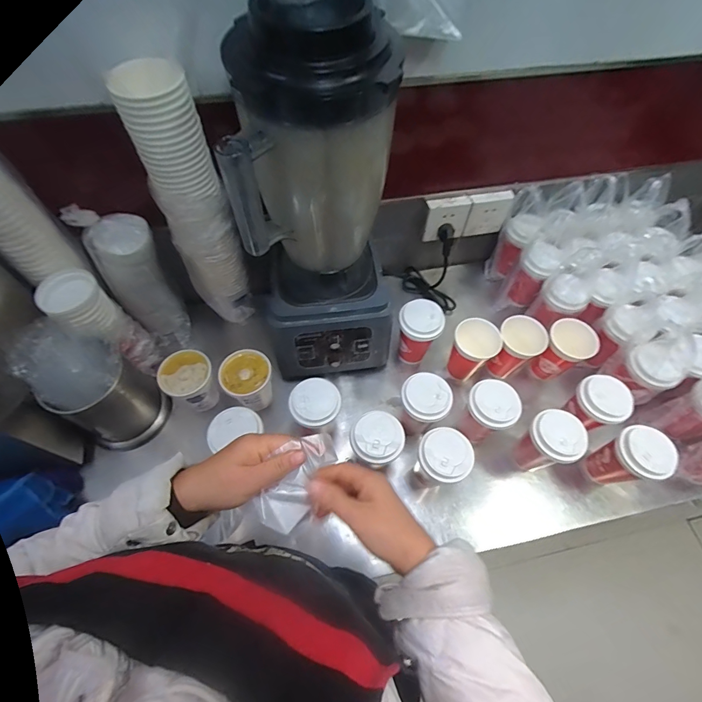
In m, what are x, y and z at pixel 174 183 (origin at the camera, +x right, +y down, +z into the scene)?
(-0.254, -0.240, 0.562)

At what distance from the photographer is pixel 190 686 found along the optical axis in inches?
7.05

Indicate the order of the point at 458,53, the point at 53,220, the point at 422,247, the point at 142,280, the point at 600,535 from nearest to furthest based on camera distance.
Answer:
the point at 458,53, the point at 53,220, the point at 142,280, the point at 422,247, the point at 600,535

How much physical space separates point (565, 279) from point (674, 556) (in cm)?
148.9

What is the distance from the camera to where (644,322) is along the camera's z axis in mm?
679

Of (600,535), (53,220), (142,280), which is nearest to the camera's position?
(53,220)

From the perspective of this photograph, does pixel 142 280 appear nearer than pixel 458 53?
No

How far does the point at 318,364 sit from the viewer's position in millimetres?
745

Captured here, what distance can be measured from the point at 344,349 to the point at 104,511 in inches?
17.55

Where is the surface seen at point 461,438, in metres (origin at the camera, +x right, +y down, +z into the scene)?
(0.168, 0.133, 0.592)

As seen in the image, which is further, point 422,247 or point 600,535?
point 600,535

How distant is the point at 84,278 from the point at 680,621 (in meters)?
2.127

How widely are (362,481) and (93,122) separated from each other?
23.01 inches

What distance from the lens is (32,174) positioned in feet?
2.206

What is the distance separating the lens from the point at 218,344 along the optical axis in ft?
2.863

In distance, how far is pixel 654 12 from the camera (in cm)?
56.7

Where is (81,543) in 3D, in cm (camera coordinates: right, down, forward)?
(-23.1, 16.5, 33.5)

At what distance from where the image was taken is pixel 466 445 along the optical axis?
0.588 metres

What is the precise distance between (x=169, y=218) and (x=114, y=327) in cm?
20.6

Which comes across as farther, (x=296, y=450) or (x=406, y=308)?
(x=406, y=308)

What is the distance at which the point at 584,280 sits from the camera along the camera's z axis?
2.375ft

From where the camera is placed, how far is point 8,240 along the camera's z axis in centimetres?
58.5

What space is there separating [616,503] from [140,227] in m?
0.959
